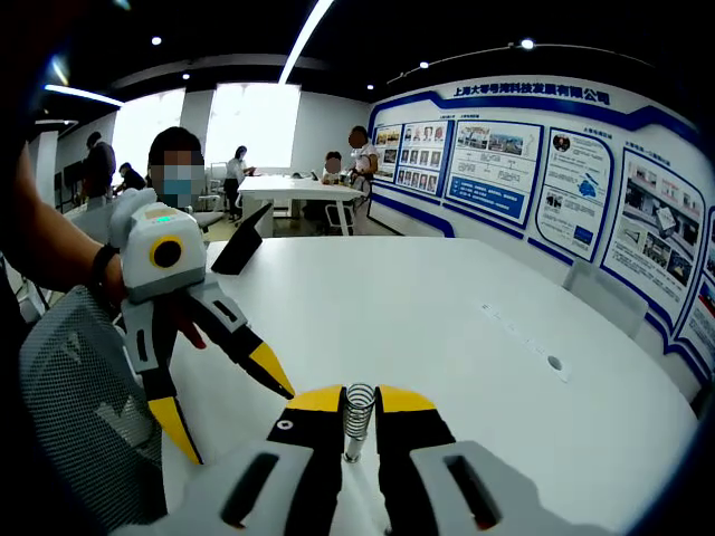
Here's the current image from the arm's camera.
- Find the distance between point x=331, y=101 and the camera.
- 373 cm, roughly.
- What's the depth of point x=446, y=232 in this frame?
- The camera is 287 cm from point x=446, y=232.
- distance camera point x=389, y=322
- The camera is 39 cm from point x=389, y=322.
